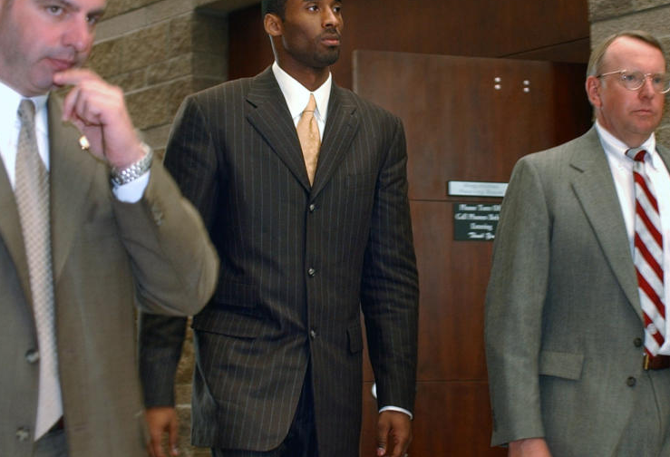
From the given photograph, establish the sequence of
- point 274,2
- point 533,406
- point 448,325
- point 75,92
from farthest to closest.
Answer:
point 448,325
point 274,2
point 533,406
point 75,92

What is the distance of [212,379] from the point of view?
9.61 ft

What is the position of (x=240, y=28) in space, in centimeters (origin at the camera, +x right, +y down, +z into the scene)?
(-51, -108, 600)

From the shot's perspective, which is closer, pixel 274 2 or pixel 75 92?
pixel 75 92

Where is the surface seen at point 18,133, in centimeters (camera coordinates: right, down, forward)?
(-55, -16, 191)

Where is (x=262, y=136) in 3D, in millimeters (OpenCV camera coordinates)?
(-201, -255, 3086)

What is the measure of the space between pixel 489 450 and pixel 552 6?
183cm

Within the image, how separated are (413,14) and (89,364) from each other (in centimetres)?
360

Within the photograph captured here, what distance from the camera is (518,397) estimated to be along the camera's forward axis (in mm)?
2818

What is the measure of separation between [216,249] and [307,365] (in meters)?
0.41

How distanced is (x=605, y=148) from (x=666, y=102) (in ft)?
3.20

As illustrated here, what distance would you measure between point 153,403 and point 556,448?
1057 mm

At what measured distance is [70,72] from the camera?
73.4 inches

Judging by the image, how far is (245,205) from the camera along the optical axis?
9.85 feet

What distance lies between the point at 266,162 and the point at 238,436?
74 centimetres

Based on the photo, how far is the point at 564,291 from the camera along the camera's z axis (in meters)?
2.94

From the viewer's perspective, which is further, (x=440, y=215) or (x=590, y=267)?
(x=440, y=215)

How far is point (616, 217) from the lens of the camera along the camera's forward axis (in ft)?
9.56

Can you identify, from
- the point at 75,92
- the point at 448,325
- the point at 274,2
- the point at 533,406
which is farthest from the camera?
the point at 448,325

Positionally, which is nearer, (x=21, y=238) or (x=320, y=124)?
(x=21, y=238)

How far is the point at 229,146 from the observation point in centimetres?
306

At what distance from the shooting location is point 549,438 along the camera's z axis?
9.42 feet

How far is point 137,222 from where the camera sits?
75.0 inches
